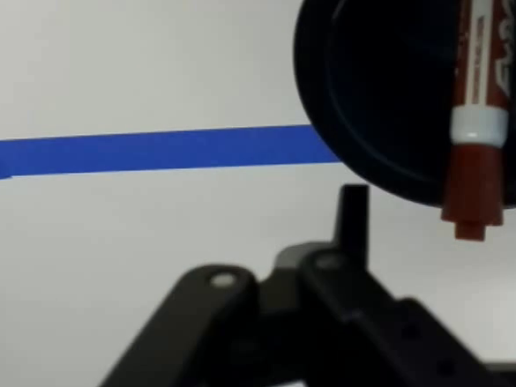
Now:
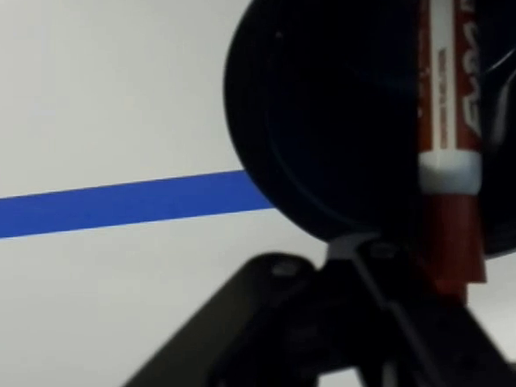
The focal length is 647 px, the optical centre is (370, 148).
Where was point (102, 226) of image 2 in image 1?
[161, 169]
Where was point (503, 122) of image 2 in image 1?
out of view
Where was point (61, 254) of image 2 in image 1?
[121, 193]
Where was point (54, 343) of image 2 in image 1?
[106, 276]
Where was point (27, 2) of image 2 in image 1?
out of view
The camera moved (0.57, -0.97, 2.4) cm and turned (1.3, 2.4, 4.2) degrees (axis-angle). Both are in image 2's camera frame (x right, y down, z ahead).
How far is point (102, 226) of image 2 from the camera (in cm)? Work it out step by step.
Match in image 1: (161, 169)
Lens distortion: small
Corrected for the turn = (161, 169) rotated by (-1.3, -2.4, -4.2) degrees = (133, 201)
Disparity in x = 133 - 102 = 31 px
Pixels from centre = 133 - 370 = -237 px
Depth = (focal length * move right - pixels from centre * move ahead) / disparity = (647 * 0.57 - (-237) * 2.4) / 31 = (368.79 - (-568.8)) / 31 = 937.59 / 31 = 30.2 cm
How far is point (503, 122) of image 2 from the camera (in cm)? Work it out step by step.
Match in image 1: out of view, so can't triangulate
Depth: about 20.9 cm
